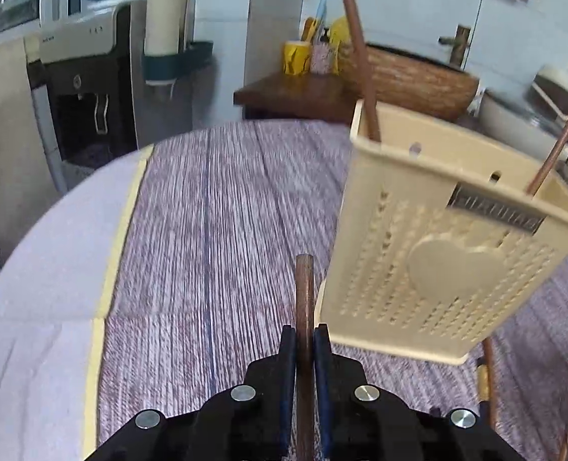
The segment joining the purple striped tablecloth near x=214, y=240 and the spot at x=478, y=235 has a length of 22.8 centimetres.
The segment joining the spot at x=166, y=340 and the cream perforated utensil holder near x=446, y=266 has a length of 19.3 centimetres.
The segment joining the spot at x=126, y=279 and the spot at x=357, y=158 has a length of 21.8 centimetres.
